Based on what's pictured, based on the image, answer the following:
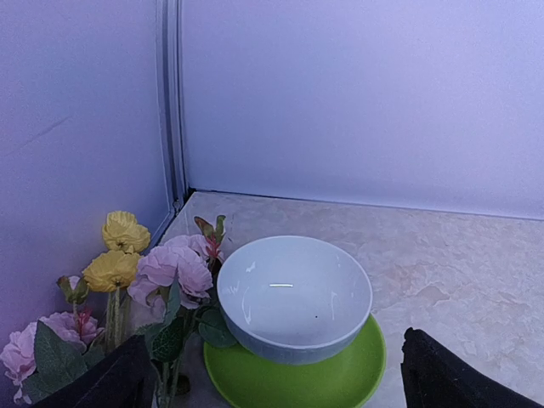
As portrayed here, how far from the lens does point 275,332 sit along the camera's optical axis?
234 mm

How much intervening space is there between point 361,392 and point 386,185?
0.37m

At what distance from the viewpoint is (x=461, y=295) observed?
0.29 m

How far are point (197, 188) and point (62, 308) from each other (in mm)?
329

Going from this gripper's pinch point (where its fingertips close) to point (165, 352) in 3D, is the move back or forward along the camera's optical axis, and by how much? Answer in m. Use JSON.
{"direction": "forward", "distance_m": 0.095}

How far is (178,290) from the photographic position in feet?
0.72

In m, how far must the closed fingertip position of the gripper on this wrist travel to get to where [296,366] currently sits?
0.15

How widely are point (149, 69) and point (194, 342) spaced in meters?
0.35

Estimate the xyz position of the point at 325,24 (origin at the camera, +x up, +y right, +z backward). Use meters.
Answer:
(0.257, 0.076, -0.370)

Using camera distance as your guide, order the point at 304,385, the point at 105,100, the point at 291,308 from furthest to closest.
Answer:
the point at 105,100 → the point at 291,308 → the point at 304,385

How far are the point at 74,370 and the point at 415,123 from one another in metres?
0.51

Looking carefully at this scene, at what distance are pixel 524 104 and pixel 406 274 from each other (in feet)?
1.28

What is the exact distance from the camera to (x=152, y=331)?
193 mm

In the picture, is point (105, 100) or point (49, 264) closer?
point (49, 264)

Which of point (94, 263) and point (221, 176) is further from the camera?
point (221, 176)

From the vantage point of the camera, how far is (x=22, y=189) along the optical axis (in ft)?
0.59

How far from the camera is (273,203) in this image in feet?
1.50

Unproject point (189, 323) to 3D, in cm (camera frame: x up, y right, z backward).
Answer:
(-9.2, -6.5, -21.5)

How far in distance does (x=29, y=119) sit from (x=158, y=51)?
0.26 metres

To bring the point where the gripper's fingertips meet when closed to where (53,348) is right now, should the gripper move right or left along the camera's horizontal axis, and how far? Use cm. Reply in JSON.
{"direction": "left", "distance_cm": 13.7}

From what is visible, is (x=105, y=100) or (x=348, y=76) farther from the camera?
(x=348, y=76)

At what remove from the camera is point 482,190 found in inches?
18.39

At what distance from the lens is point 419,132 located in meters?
0.43

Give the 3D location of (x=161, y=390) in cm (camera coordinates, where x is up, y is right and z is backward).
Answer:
(-13.8, -8.2, -18.3)

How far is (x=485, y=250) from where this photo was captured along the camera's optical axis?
363mm

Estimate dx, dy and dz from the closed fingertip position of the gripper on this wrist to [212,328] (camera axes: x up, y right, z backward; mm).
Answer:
(-48, -49, -128)

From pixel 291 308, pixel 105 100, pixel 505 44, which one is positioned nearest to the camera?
pixel 291 308
